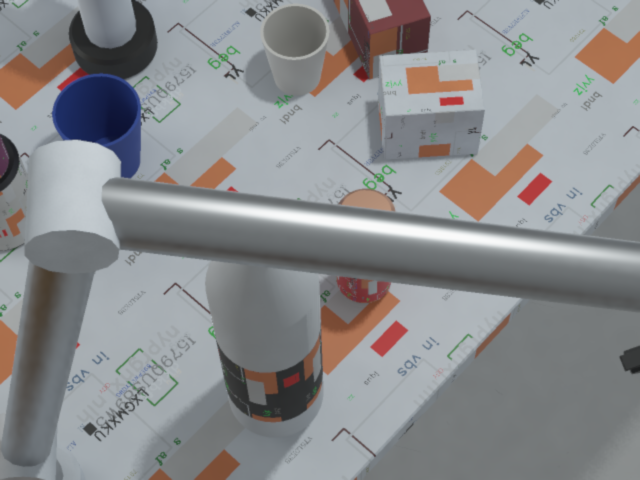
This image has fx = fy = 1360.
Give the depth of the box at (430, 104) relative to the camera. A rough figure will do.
1.3 metres

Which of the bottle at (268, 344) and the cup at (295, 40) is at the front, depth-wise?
the bottle

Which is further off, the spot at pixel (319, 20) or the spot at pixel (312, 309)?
the spot at pixel (319, 20)

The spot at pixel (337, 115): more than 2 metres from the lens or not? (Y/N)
N

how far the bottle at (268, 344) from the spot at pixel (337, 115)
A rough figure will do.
0.4 metres

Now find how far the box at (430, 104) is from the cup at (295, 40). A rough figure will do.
0.2 metres

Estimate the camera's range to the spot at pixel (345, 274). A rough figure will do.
0.8 metres

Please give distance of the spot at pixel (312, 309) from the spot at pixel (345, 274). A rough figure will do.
0.3 metres

